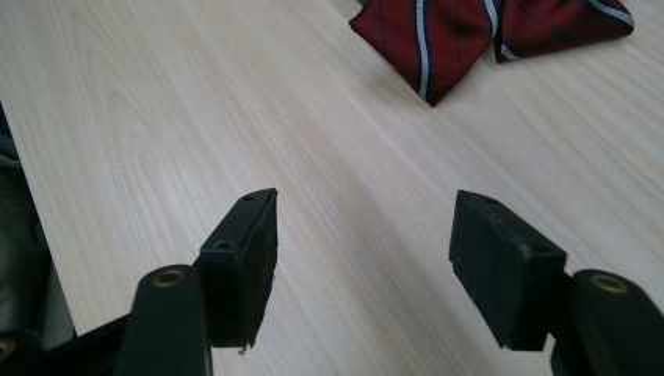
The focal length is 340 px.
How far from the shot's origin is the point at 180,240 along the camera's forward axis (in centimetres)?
18.0

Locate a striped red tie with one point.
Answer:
[439,36]

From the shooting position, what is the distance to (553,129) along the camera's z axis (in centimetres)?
16.9

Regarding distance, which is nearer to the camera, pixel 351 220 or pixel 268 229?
pixel 268 229

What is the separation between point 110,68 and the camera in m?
0.223

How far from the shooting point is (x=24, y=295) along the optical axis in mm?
240

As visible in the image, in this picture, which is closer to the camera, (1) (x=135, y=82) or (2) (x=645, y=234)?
(2) (x=645, y=234)

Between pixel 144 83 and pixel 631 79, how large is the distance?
0.897 ft

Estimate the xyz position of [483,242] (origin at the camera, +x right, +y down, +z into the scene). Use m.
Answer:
(0.037, 0.013, 0.083)

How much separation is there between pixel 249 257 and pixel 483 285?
57 millimetres

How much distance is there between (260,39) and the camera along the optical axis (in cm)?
21.1

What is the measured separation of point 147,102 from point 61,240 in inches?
3.66

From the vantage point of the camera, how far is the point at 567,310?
0.064 metres

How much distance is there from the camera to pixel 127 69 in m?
0.220

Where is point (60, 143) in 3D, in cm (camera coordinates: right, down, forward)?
(-16.9, -2.8, 21.1)

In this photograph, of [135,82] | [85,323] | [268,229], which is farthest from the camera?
[135,82]

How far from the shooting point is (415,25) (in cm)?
16.7

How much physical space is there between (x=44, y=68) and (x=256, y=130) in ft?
0.546
